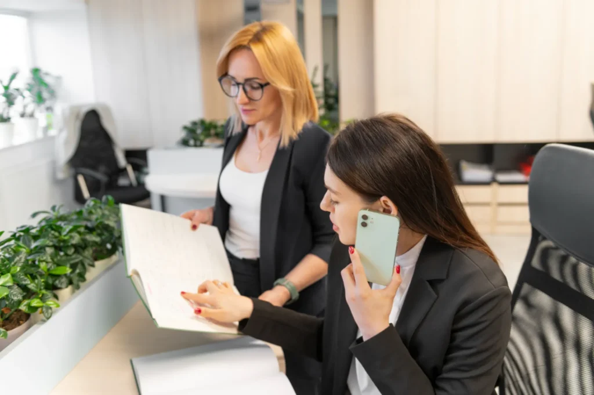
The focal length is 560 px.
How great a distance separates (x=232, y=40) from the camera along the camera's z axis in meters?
1.44

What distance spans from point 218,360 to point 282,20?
471cm

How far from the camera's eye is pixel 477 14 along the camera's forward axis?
465cm

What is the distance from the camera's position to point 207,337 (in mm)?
1328

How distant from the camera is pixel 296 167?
1.46 meters

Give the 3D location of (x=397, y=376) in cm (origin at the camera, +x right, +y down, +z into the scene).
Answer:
(17, 30, 92)

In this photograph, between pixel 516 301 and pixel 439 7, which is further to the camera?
pixel 439 7

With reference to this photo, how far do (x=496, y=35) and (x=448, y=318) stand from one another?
14.1 ft

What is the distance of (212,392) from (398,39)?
425 cm

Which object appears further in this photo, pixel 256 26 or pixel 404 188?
pixel 256 26

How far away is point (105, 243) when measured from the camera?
145cm

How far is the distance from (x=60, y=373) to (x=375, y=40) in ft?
13.9

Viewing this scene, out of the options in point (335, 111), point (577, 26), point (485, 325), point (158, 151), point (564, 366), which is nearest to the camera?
point (485, 325)

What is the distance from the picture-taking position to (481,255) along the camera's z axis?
100 cm

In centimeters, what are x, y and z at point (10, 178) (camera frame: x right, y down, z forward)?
(-108, -7, 210)

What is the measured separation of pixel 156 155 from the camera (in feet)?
12.0

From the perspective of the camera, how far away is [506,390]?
122 centimetres

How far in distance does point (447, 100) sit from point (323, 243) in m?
3.69

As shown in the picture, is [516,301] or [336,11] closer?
[516,301]

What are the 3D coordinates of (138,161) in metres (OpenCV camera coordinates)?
(-1.53, -0.35, 5.41)

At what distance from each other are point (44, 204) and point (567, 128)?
4.09 m

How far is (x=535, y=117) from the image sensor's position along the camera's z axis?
4.76 metres

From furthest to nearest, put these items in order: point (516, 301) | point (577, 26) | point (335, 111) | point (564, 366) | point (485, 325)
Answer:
1. point (335, 111)
2. point (577, 26)
3. point (516, 301)
4. point (564, 366)
5. point (485, 325)
